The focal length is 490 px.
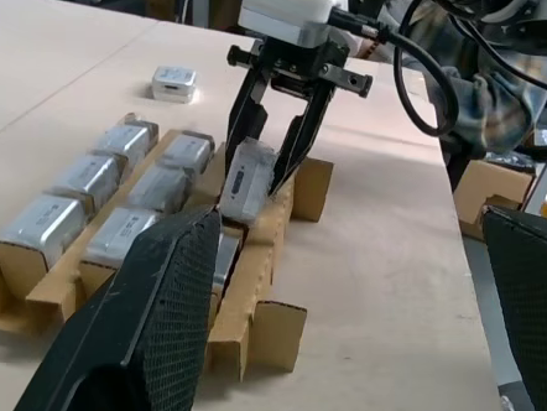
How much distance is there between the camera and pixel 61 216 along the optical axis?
261 mm

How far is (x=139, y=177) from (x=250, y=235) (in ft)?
0.303

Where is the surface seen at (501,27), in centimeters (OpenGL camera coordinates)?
(18.1, 14.1, -37.0)

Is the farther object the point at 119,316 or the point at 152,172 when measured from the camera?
the point at 152,172

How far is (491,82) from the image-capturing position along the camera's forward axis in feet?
2.578

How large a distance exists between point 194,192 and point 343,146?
0.652 feet

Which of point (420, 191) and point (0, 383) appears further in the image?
point (420, 191)

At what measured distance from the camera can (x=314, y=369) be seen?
25.2 centimetres

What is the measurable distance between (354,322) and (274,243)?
6.6cm

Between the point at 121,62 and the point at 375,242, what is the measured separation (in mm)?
380

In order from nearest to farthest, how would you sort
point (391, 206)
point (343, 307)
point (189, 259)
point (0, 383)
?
point (189, 259) → point (0, 383) → point (343, 307) → point (391, 206)

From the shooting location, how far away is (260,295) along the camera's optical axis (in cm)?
25.6

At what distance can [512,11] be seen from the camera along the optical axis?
1.152 ft

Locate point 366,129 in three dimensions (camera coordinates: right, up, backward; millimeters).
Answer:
(97, 79, -501)

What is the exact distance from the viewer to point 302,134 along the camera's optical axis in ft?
0.941

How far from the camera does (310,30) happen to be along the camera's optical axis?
0.243 m

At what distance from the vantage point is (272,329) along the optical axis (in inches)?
9.39

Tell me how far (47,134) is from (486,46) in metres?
0.376

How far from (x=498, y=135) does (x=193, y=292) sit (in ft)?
2.697

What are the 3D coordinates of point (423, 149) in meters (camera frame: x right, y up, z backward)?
(0.151, 0.057, -0.481)

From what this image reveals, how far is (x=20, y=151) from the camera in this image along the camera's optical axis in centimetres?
38.6

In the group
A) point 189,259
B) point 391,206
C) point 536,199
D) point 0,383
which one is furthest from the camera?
point 536,199

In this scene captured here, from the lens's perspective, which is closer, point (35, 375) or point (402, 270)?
point (35, 375)
